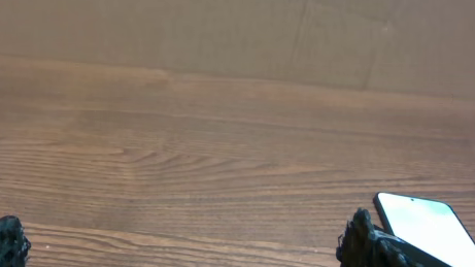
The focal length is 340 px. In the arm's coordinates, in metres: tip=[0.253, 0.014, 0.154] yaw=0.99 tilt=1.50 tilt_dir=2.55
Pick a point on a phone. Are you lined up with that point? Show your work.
Phone: at (419, 220)
Going straight down, the gripper lands: below the image
Offset right in the image ~ 0.242 m
Offset up in the image ~ 0.166 m
Image right, in the arm's axes = (cos(yaw), sin(yaw)) = (cos(0.99), sin(0.99)) = (0.549, 0.836)
Image up, in the arm's axes = (-sin(yaw), cos(yaw)) = (-0.836, 0.549)
Move = offset right * image right + offset up * image up = 0.242 * (0.549, 0.836) + 0.166 * (-0.836, 0.549) = (-0.006, 0.293) m
Goal = tip + move = (0.253, 0.014) + (-0.006, 0.293) = (0.247, 0.307) m
Distance to move = sqrt((-0.006)**2 + 0.293**2) = 0.293 m
Lined up (within 0.02 m)? 0.293 >= 0.02, so no
